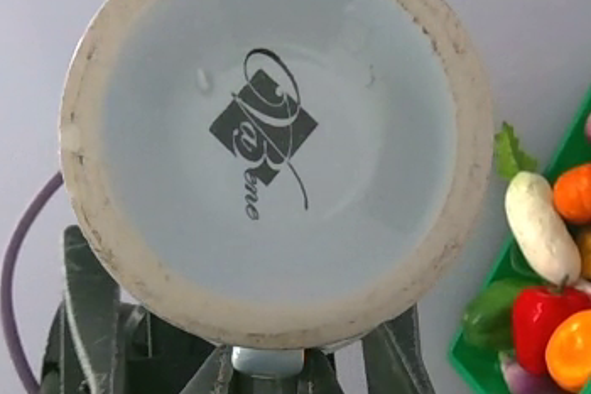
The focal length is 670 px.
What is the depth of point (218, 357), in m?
0.136
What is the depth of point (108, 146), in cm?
10.0
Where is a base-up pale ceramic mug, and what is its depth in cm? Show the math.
Pixel: (274, 120)
Edge pixels: (121, 284), (469, 44)
Size in the image = sqrt((469 - 121)^2 + (284 - 44)^2) = 423 px
Actual size: about 6.6 cm
Depth = focal length * actual size / size in the image = 670 * 6.6 / 423 = 10.5 cm
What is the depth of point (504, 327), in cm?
70.0
